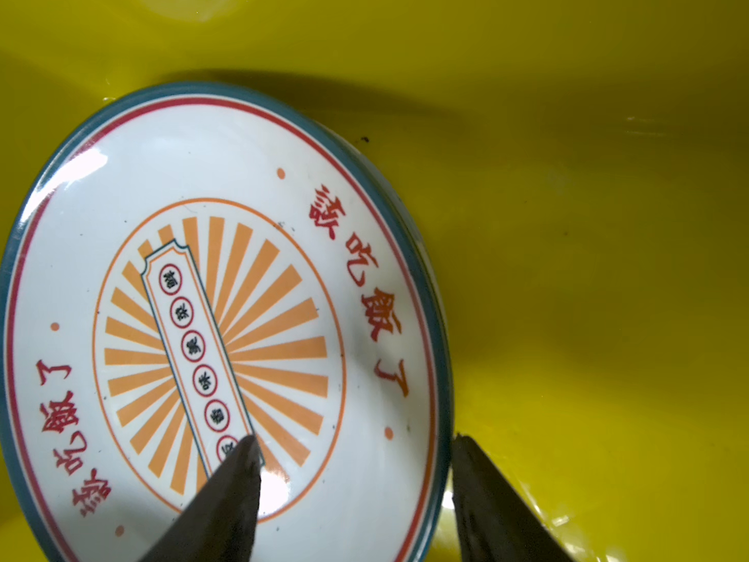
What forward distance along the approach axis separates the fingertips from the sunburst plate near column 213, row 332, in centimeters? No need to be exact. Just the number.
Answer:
5
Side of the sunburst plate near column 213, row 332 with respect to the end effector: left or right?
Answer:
left
